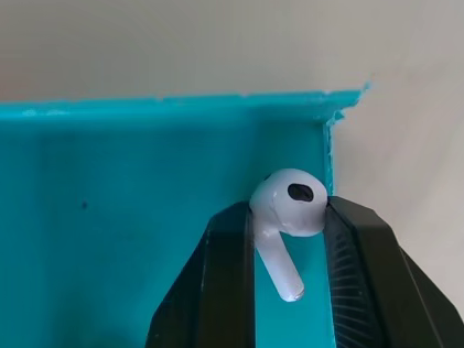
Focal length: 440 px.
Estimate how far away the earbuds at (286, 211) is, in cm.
10.2
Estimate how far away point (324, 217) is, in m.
0.094
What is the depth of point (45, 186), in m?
0.108
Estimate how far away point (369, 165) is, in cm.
12.2
